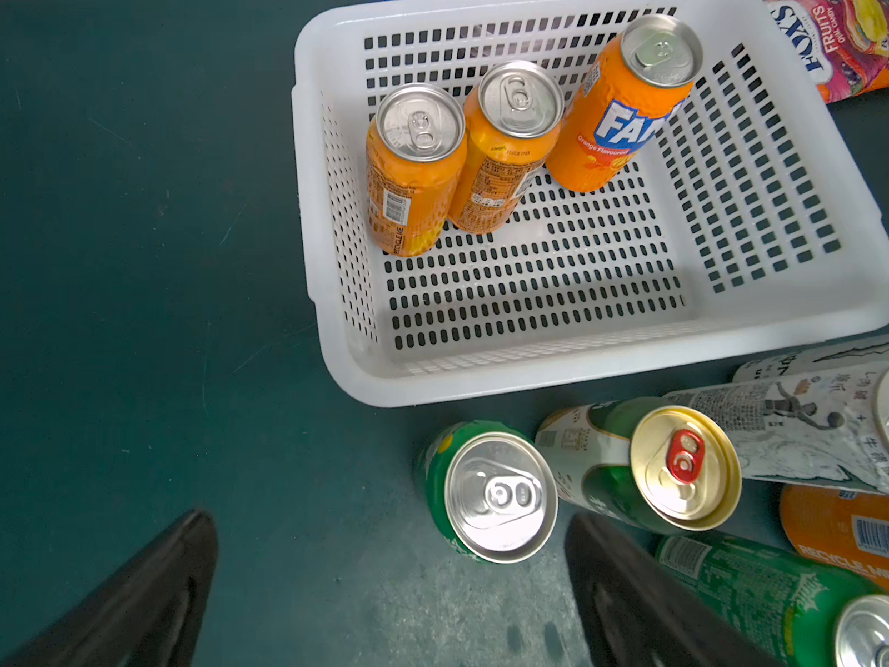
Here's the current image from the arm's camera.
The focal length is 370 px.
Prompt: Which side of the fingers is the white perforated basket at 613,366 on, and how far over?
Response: Right by 0.121 m

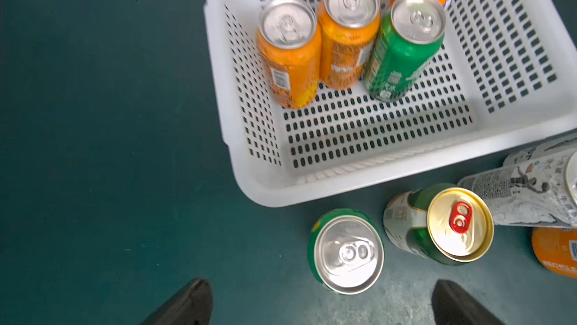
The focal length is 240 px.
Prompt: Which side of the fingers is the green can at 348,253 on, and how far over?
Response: Right by 0.021 m

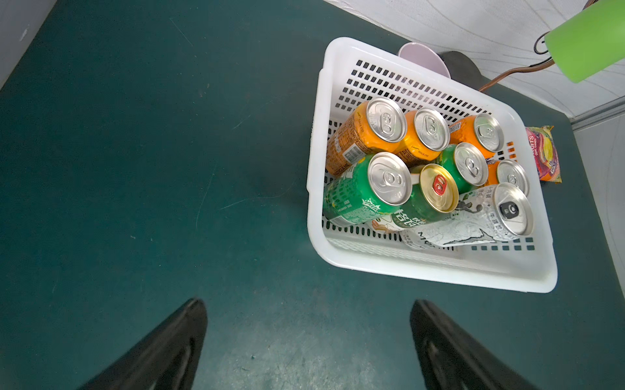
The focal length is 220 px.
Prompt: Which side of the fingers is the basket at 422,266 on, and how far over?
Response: Right by 0.116 m

